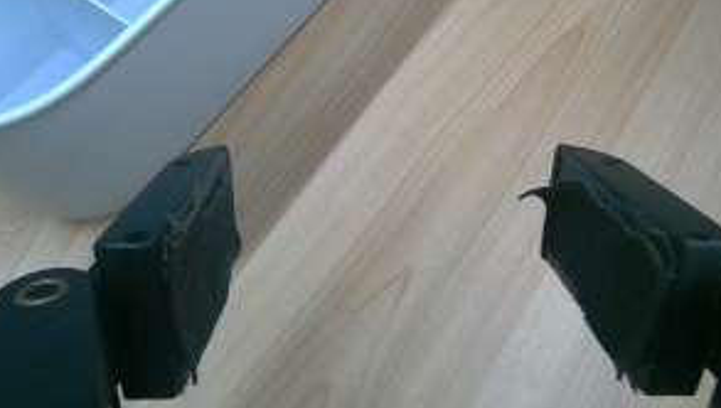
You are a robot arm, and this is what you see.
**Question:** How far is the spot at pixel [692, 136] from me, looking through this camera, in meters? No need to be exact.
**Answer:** 0.23 meters.

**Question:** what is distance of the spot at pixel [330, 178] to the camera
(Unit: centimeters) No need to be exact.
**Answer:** 20 centimeters.

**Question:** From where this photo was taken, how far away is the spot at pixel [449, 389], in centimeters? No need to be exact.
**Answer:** 18 centimeters.

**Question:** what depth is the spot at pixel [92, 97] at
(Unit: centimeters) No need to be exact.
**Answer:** 13 centimeters.

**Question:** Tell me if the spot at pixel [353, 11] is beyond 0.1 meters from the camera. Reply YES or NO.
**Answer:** YES.

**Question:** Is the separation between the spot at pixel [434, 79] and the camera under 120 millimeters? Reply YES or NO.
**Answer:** NO.

